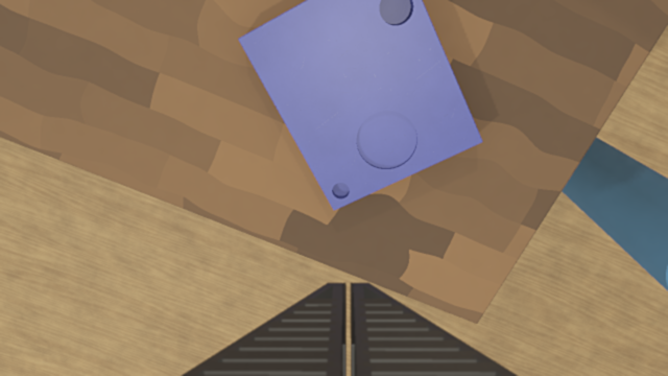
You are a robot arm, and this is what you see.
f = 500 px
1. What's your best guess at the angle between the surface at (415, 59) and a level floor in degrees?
Around 0°.
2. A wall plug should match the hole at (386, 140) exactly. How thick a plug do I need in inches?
Around 2 in.
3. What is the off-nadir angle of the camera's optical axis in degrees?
Around 21°.
